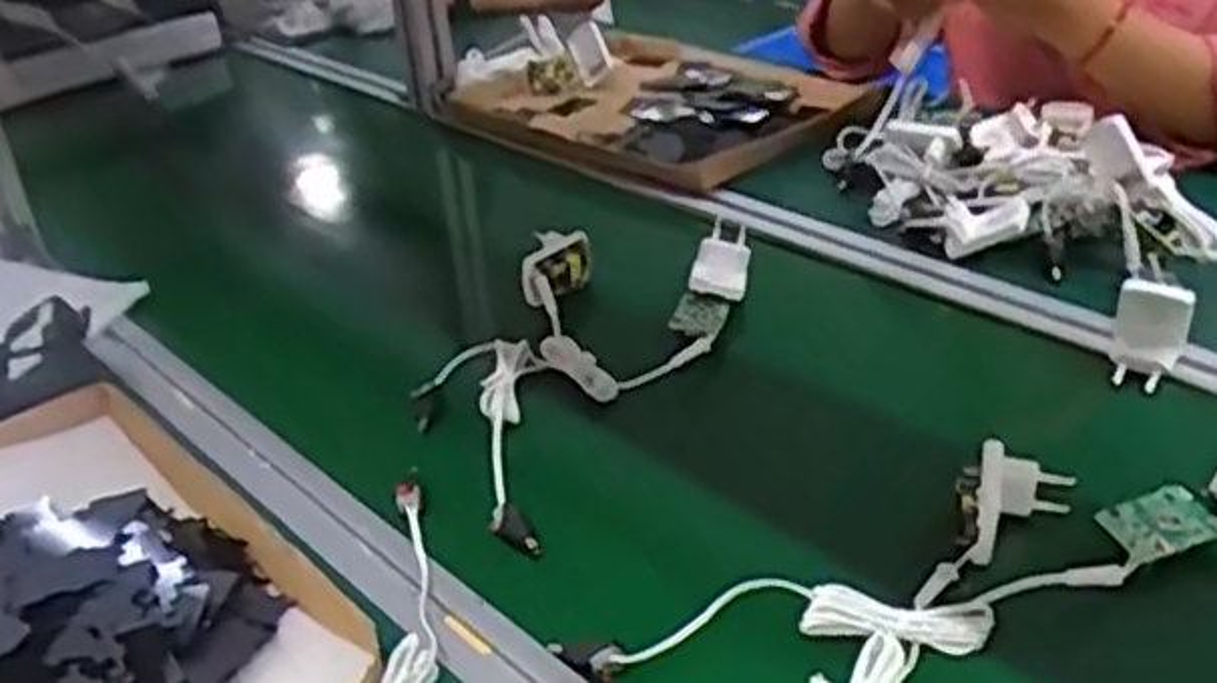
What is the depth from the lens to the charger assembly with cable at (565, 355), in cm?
78.0
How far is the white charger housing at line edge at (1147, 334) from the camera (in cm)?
70.7
